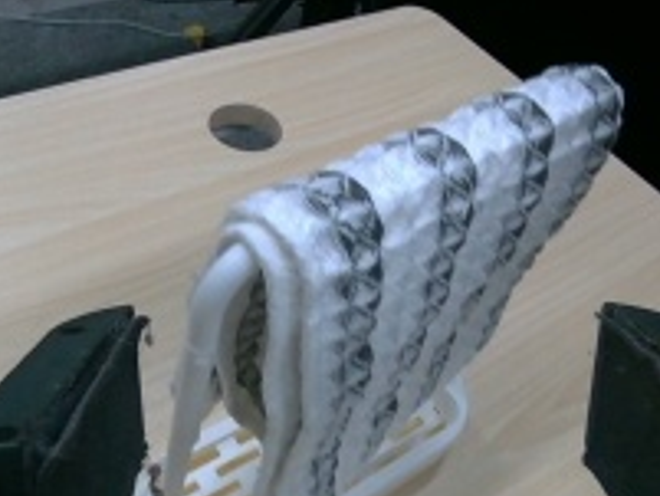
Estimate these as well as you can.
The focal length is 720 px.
1. Find the cloth. Give the pixel, then the depth in millimeters.
(405, 280), 179 mm
2. The point at (198, 37) — depth? Roughly is fine. Answer in a sentence.
It's about 1640 mm away.
